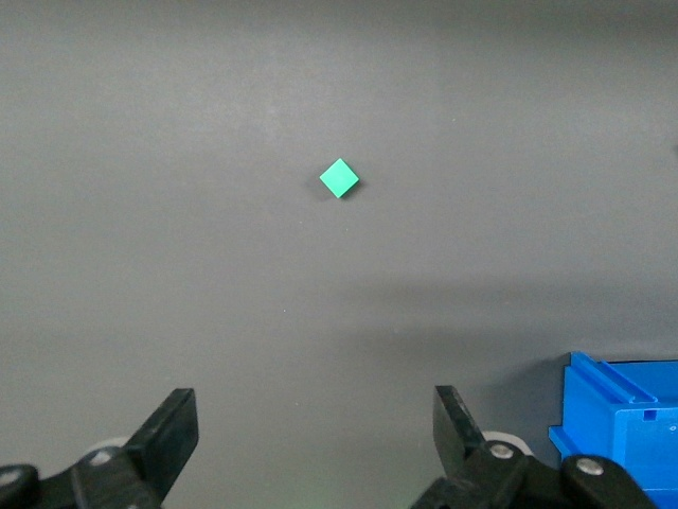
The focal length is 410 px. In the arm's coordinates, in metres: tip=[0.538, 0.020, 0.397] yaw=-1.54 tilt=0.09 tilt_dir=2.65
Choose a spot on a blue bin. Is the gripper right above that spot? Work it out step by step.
Blue bin: at (620, 405)
Where the gripper would land: (347, 256)
Offset right in the picture ≈ 0.308 m
Offset up in the picture ≈ -0.157 m
Picture right, in the arm's axes = (cos(yaw), sin(yaw)) = (cos(-1.54), sin(-1.54)) = (0.031, -1.000)
Picture up, in the arm's axes = (-sin(yaw), cos(yaw)) = (1.000, 0.031)
Move = offset right · picture right + offset up · picture up = 0.308 · (0.031, -1.000) + (-0.157) · (1.000, 0.031) = (-0.147, -0.313) m
Goal = tip + move = (0.538, 0.020) + (-0.147, -0.313) = (0.391, -0.293) m
Distance to move = √((-0.147)² + (-0.313)²) = 0.346 m
Lined up (within 0.02 m)? 0.346 ≥ 0.02, so no
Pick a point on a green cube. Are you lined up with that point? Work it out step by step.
Green cube: at (340, 177)
Where the gripper would land: (347, 256)
Offset right in the picture ≈ -0.007 m
Offset up in the picture ≈ 0.105 m
Picture right, in the arm's axes = (cos(yaw), sin(yaw)) = (cos(-1.54), sin(-1.54)) = (0.031, -1.000)
Picture up, in the arm's axes = (-sin(yaw), cos(yaw)) = (1.000, 0.031)
Move = offset right · picture right + offset up · picture up = -0.007 · (0.031, -1.000) + 0.105 · (1.000, 0.031) = (0.105, 0.010) m
Goal = tip + move = (0.538, 0.020) + (0.105, 0.010) = (0.643, 0.030) m
Distance to move = √(0.105² + 0.010²) = 0.105 m
Lined up (within 0.02 m)? 0.105 ≥ 0.02, so no
